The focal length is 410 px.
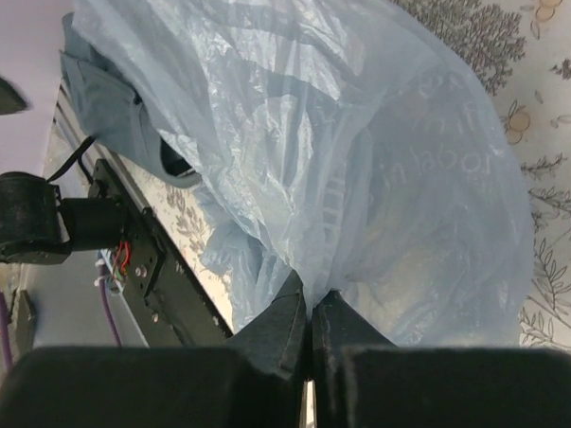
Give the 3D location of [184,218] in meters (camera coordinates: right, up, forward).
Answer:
(-0.103, -0.005, 0.425)

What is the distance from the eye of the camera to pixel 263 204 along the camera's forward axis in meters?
0.14

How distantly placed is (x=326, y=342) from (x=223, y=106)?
9.5 centimetres

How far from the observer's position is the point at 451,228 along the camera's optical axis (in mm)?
169

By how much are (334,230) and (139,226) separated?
399mm

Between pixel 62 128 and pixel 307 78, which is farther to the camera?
pixel 62 128

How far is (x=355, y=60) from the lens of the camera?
0.13 m

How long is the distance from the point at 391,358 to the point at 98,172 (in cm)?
58.8

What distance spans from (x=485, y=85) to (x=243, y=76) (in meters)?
0.14

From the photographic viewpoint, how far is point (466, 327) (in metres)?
0.18

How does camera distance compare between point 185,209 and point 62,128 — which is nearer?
point 185,209

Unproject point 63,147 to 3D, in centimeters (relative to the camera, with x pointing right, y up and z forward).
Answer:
(-35.0, 10.5, 67.2)

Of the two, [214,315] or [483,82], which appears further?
[214,315]

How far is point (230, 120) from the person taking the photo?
14.3 centimetres

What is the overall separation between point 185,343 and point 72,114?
0.42m

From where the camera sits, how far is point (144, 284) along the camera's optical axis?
1.556ft

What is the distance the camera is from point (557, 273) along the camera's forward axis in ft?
0.62

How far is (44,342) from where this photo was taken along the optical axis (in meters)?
0.78

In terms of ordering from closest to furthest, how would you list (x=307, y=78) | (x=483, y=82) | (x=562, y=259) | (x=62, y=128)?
(x=307, y=78), (x=562, y=259), (x=483, y=82), (x=62, y=128)

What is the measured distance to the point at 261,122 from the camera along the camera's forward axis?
137 mm

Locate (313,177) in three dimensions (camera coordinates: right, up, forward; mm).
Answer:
(9, 11, 125)

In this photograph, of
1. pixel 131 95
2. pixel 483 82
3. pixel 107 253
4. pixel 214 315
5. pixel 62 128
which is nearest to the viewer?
pixel 483 82

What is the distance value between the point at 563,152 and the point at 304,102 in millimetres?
139
